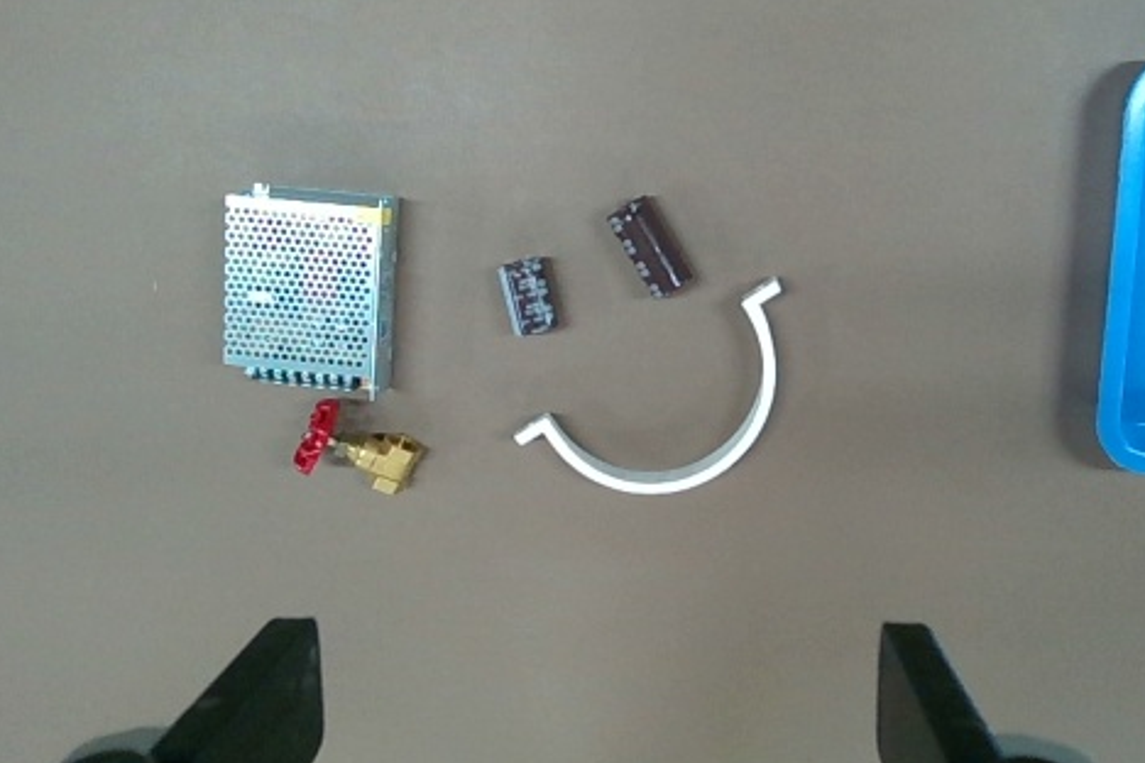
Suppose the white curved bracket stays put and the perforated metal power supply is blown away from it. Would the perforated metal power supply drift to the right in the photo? No
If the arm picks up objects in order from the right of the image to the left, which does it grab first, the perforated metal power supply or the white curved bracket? The white curved bracket
